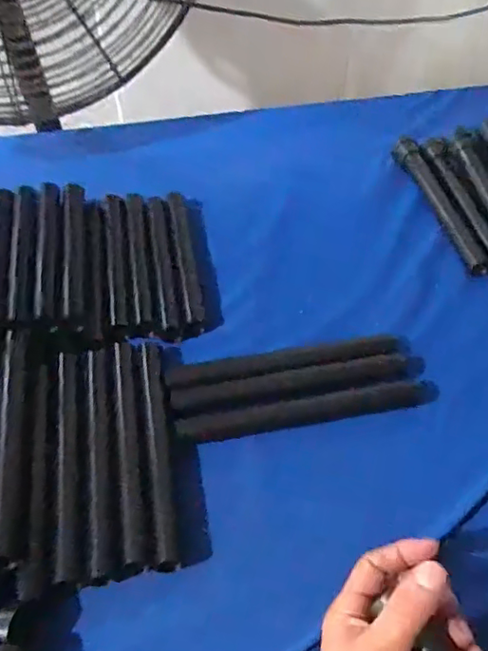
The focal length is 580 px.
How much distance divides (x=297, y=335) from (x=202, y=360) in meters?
0.105

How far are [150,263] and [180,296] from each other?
66mm

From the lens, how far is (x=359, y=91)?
1.199 metres

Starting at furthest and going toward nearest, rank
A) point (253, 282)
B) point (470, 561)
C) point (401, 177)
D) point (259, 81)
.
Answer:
point (259, 81), point (401, 177), point (253, 282), point (470, 561)

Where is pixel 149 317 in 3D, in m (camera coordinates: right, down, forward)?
(-0.096, -0.005, 0.612)

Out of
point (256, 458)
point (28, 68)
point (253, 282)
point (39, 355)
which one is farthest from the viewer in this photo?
point (28, 68)

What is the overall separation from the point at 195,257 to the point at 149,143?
0.388 metres

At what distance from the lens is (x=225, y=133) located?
1.006m

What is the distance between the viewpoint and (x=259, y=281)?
2.139ft

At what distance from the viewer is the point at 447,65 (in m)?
1.182

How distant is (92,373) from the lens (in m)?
0.562

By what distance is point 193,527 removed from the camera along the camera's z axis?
0.454 m

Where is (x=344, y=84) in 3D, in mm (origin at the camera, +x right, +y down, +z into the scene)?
(203, -473, 1185)

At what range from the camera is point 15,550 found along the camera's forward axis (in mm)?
429

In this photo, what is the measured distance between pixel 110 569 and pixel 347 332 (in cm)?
32.6

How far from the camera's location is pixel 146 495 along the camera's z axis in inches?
18.39

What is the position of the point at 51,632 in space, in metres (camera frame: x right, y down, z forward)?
(-0.130, 0.210, 0.385)

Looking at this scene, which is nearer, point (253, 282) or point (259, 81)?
point (253, 282)

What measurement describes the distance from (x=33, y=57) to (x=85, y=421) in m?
0.599

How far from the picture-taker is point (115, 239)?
699 mm

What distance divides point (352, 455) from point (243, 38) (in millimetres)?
865

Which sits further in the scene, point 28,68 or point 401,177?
point 28,68

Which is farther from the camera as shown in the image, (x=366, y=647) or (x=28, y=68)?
(x=28, y=68)
